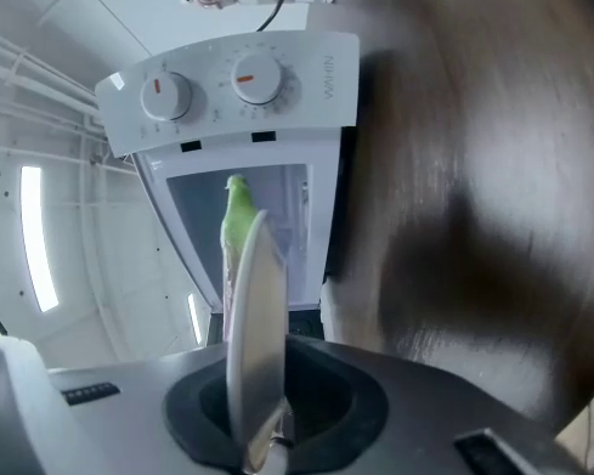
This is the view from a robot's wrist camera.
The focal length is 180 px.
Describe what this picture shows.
A wrist or gripper camera view shows a plate and a green-topped item held in front of an open white microwave with two dials, beside a dark brown wooden surface.

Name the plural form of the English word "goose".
Geese

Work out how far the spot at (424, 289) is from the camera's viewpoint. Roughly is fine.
10 centimeters

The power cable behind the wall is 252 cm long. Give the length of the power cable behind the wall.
252 cm

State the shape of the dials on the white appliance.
Round

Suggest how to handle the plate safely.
Grip it firmly by the rim and keep it level

